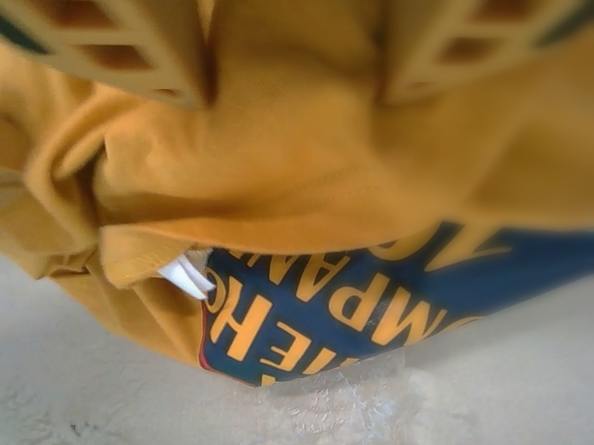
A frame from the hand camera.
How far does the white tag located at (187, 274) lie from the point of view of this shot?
From where the picture was taken, the white tag located at (187, 274) is about 13.2 cm away.
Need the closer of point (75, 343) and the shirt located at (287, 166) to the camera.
Looking at point (75, 343) and the shirt located at (287, 166), what sits nearer the lens is the shirt located at (287, 166).
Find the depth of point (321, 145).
The distance from the camera to point (321, 145) is 8.7 cm.
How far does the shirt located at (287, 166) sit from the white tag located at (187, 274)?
The distance from the white tag located at (187, 274) to the shirt located at (287, 166) is 6.4 cm.
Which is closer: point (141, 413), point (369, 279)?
Of point (141, 413) and point (369, 279), the camera is closer to point (369, 279).
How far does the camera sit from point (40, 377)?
The range from the camera to point (40, 377) is 27.7 cm.
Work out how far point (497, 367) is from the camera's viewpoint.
In this image, the depth of point (497, 367) is roughly 13.7 cm.
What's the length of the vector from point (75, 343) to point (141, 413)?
The real-world distance between point (75, 343) and point (141, 413) is approximately 7.2 cm.
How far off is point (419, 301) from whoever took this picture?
The distance between the lens and point (419, 301) is 12.3 cm.
